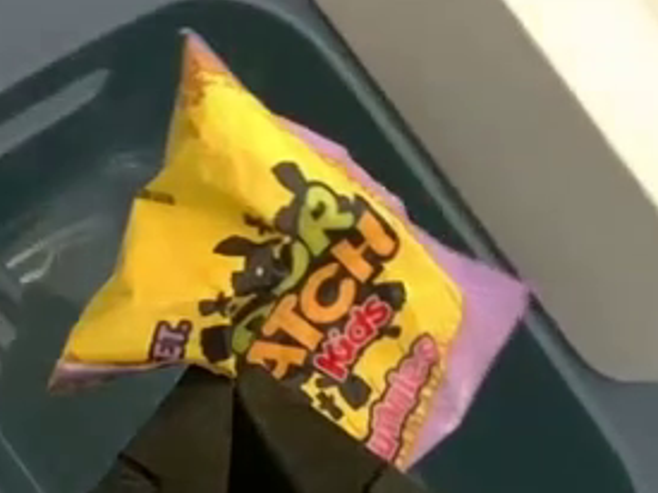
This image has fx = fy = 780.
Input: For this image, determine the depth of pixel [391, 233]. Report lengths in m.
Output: 0.117 metres
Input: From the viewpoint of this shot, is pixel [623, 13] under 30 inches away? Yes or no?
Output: Yes
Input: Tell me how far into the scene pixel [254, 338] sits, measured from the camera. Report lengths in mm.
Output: 104 millimetres
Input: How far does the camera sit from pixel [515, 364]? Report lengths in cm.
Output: 17.8 centimetres
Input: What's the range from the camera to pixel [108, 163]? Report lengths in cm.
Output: 18.9 centimetres
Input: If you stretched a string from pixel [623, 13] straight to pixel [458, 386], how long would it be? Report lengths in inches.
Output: 8.8 inches
